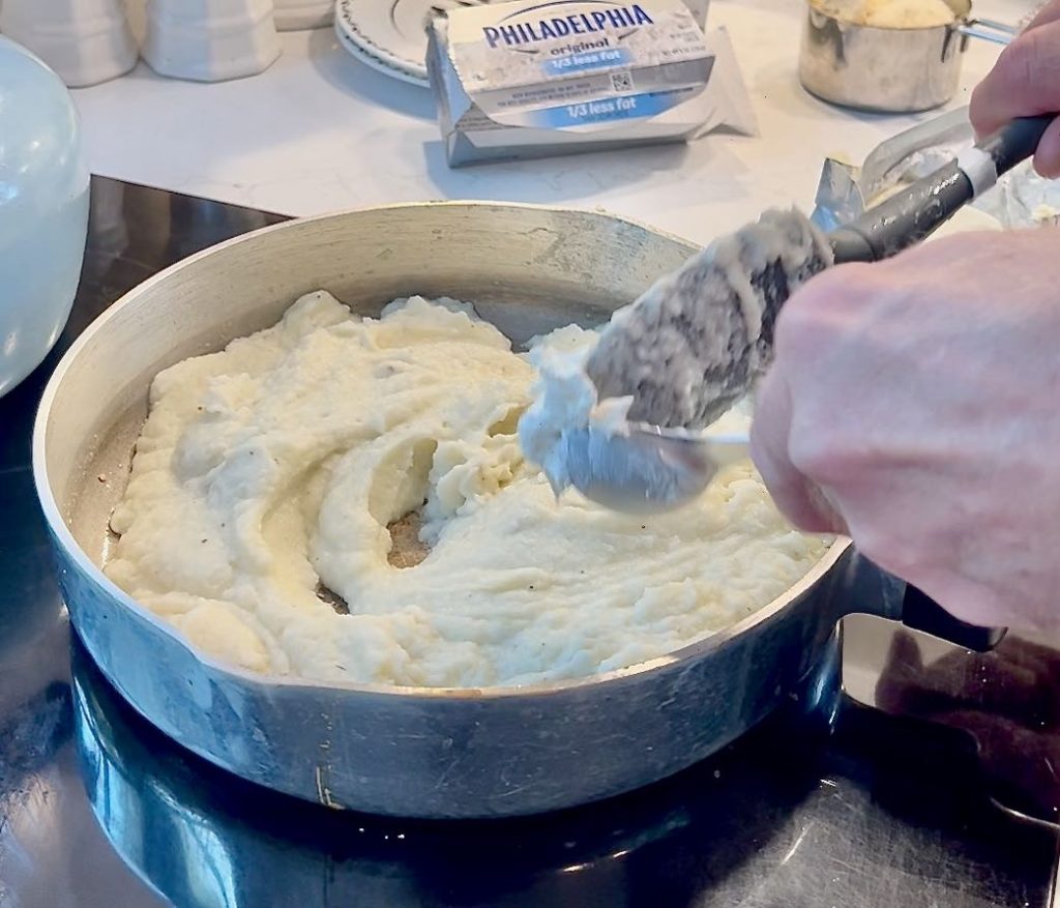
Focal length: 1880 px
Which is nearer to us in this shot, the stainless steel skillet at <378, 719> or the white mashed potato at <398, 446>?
the stainless steel skillet
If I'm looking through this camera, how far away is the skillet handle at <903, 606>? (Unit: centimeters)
59 cm
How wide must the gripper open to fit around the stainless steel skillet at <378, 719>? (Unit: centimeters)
22 cm
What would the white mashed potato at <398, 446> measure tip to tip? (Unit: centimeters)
23 cm
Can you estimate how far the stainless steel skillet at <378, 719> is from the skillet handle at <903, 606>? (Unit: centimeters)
18 cm
